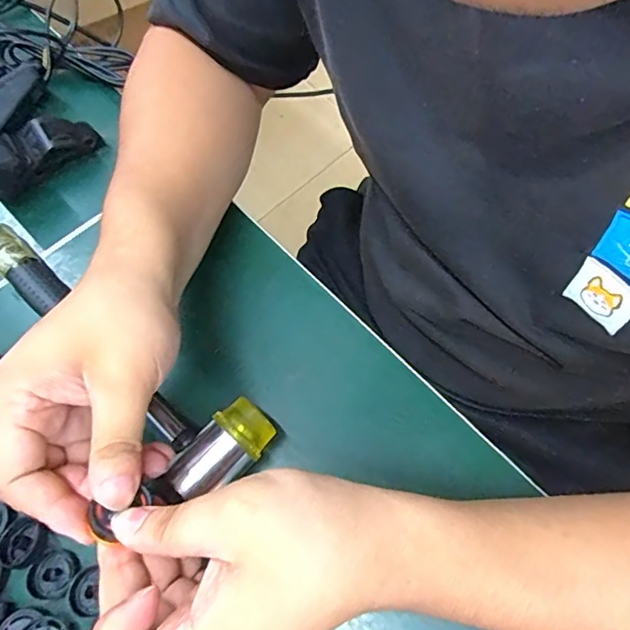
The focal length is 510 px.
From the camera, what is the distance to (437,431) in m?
0.309

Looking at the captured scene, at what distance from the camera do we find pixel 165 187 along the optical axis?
0.298 metres

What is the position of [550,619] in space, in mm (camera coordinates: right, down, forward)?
(93, 120, 199)

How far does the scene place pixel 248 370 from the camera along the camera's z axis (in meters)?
0.333

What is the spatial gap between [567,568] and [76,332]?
0.761 ft

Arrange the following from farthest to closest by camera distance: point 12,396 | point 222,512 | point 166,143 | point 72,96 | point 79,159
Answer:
point 72,96 > point 79,159 > point 166,143 > point 12,396 > point 222,512

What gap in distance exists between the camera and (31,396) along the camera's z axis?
8.86 inches

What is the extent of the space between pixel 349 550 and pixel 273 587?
0.031m

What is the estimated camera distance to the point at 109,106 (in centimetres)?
43.8

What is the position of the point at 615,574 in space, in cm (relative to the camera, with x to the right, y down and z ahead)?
(12.2, 10.6, 20.3)

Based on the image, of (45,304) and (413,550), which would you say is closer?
(413,550)

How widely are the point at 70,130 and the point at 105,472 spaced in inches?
11.22

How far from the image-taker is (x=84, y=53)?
442mm

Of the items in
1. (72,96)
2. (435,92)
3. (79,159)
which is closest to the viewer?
(435,92)

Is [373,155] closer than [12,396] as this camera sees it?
No

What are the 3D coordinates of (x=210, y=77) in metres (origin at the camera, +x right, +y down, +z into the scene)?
(-0.073, -0.168, 0.363)

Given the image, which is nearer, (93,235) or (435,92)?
(435,92)

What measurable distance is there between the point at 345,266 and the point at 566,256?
0.261m

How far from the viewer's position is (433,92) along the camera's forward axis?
0.269 m

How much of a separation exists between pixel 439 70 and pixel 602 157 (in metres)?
0.093

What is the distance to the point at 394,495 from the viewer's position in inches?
8.55

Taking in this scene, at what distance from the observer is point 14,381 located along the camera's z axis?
0.223 meters

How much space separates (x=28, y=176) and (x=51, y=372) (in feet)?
0.720
